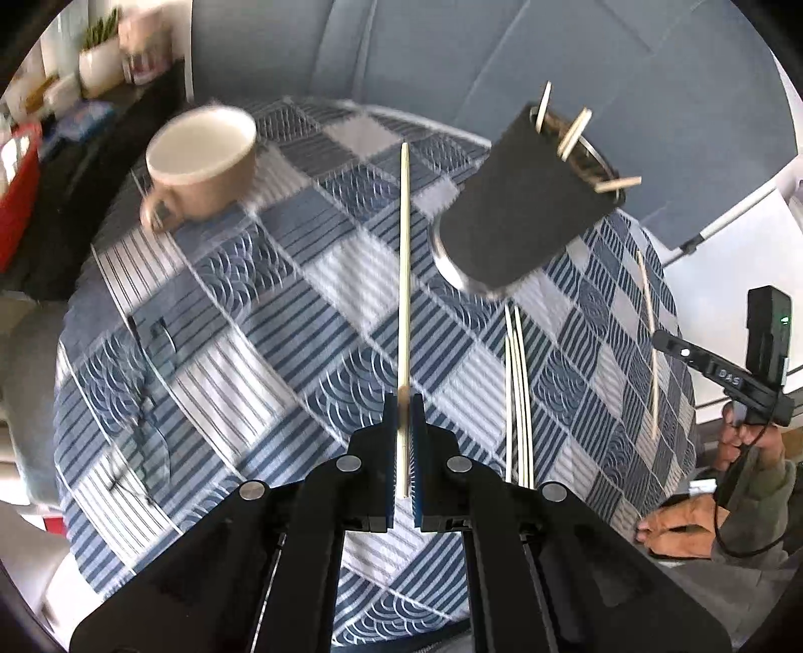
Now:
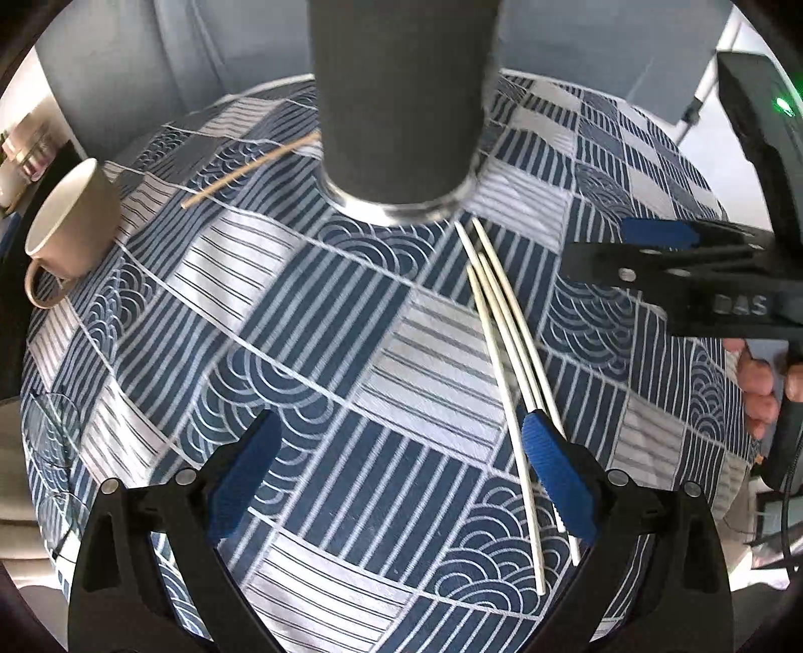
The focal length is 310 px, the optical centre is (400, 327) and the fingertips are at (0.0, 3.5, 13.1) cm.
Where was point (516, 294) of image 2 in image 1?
[526, 361]
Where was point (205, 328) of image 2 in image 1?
[343, 324]
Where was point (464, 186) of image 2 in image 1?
[517, 283]
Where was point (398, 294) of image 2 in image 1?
[468, 342]
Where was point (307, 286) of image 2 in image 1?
[418, 319]
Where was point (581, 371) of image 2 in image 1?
[547, 415]
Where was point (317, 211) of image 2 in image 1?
[427, 265]
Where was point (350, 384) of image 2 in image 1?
[435, 387]
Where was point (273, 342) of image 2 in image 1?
[393, 349]
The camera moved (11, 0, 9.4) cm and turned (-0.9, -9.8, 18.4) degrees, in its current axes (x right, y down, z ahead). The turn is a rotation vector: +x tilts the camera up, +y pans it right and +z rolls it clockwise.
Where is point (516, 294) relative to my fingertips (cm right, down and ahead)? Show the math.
Same point in image 1: (526, 361)
Lens distortion: too large to triangulate
Depth by eye ≈ 17.7 cm
Right of the camera ≈ 7.0 cm
Down from the camera ≈ -2.0 cm
Offset = (right, down, depth) - fingertips = (7.0, -2.0, 17.7) - (0.0, 3.5, 13.1) = (7.0, -5.5, 4.6) cm
If I closed now, would that point be between the fingertips? no
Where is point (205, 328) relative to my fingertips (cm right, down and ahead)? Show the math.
Same point in image 1: (343, 324)
Lens distortion: too large to triangulate
Depth by eye ≈ 15.5 cm
Right of the camera ≈ -11.4 cm
Down from the camera ≈ 0.1 cm
Offset = (right, down, depth) - fingertips = (-11.4, 0.1, 15.5) - (0.0, 3.5, 13.1) = (-11.4, -3.4, 2.4) cm
If I closed now, would that point be between the fingertips? no
